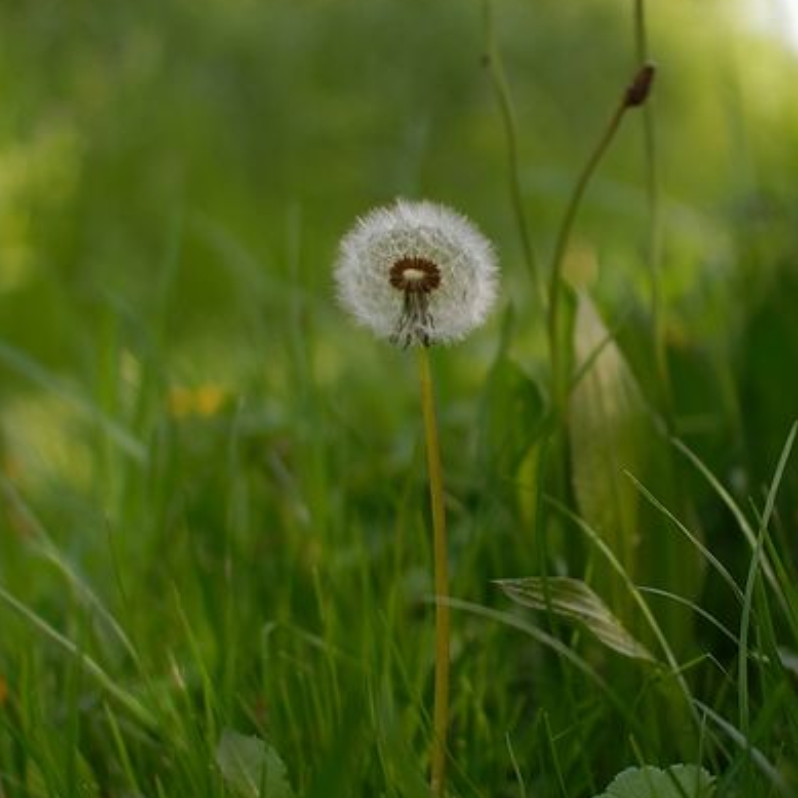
The actual distance between the white dandelion puff at 417,273 and the dandelion stem at 440,647 is close to 9.5 centimetres.
The width across the white dandelion puff works out to 4.2 centimetres.
Measured from the camera, the white dandelion puff is 43.5 centimetres away.
